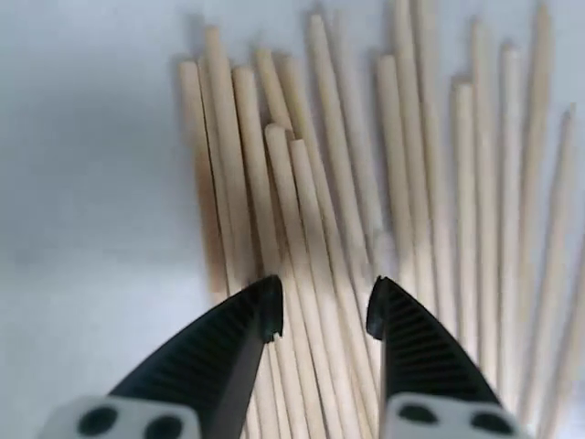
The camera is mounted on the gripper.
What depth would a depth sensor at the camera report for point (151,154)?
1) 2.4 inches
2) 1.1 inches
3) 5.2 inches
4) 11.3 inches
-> 3
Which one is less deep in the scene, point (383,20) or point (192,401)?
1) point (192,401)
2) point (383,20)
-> 1
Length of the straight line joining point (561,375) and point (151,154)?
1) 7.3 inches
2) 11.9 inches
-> 1
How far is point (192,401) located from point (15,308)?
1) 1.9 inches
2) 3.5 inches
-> 2
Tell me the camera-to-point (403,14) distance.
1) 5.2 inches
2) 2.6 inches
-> 1
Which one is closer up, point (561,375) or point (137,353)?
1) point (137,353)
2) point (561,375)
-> 1
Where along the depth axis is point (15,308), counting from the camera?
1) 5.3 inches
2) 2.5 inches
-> 1
